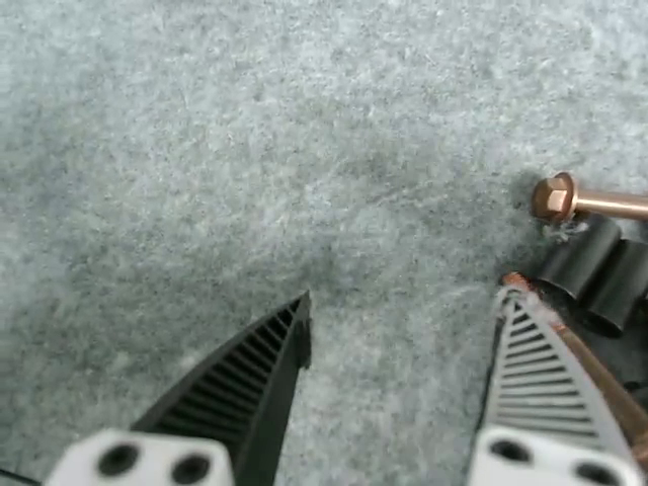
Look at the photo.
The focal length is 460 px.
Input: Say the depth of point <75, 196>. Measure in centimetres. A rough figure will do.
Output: 19
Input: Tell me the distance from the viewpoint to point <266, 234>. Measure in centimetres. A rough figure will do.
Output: 18
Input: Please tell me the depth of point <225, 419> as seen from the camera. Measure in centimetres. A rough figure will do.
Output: 9
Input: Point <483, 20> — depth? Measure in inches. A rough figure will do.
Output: 9
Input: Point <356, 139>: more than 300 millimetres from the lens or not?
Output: No
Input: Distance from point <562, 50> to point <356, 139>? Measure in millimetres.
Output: 107
